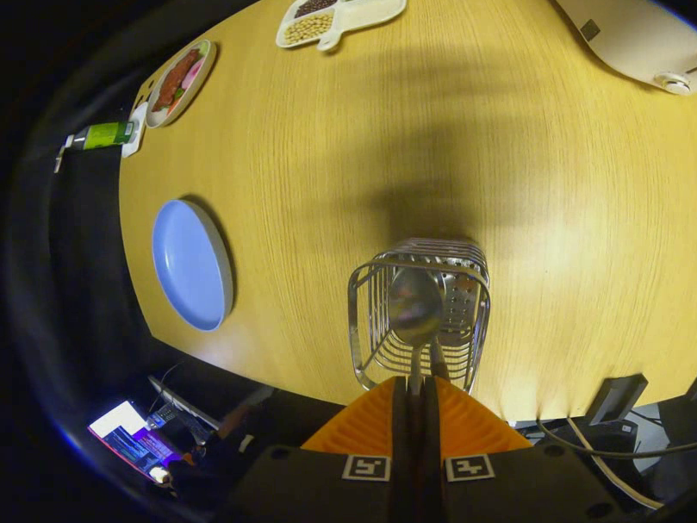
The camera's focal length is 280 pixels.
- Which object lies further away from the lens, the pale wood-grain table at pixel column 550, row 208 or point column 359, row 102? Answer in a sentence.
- Comparing point column 359, row 102 and the pale wood-grain table at pixel column 550, row 208, the more distant object is point column 359, row 102.
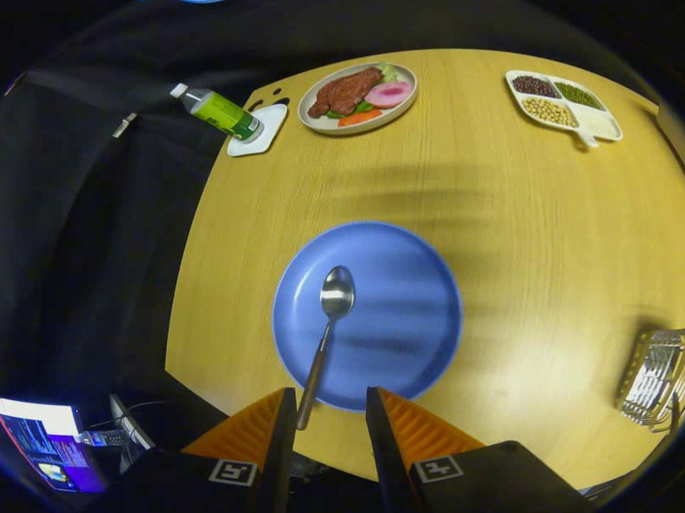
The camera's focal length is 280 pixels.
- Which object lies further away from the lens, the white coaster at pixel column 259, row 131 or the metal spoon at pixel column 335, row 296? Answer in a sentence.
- Comparing the metal spoon at pixel column 335, row 296 and the white coaster at pixel column 259, row 131, the more distant object is the white coaster.
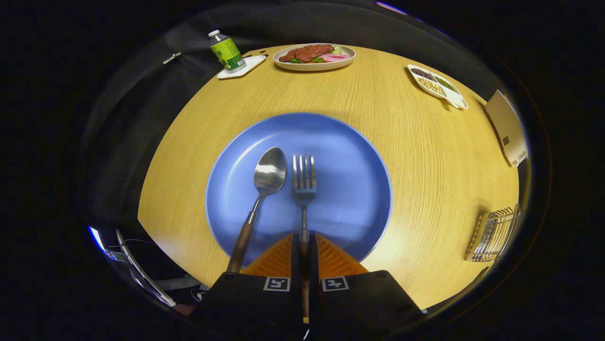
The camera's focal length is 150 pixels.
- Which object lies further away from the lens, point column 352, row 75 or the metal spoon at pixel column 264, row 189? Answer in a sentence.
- Comparing the metal spoon at pixel column 264, row 189 and point column 352, row 75, the more distant object is point column 352, row 75.
